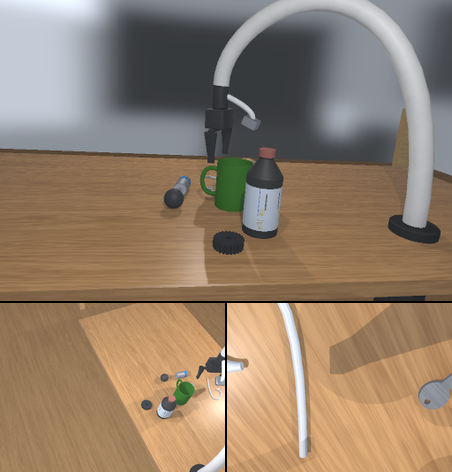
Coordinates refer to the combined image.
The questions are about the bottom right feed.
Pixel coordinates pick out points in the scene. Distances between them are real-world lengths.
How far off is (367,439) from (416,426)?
3.5 centimetres

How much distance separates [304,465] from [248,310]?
0.117 meters

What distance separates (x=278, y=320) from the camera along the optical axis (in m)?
0.163

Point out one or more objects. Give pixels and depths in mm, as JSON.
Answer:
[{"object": "key", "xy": [443, 387], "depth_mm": 174}]

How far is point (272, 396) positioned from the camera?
184 mm

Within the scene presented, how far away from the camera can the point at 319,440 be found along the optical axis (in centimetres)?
19.7

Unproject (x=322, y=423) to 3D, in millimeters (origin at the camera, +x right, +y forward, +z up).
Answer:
(-12, 191, -25)

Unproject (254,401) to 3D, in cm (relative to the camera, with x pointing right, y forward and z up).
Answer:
(-5.8, 18.6, -0.9)

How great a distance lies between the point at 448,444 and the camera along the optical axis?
19.4 cm

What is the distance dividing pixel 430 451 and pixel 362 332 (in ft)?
0.334

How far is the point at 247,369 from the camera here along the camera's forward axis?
17.7cm

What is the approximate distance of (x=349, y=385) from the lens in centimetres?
17.9

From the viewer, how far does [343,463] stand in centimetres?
20.4

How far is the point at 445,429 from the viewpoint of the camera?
18.9 centimetres
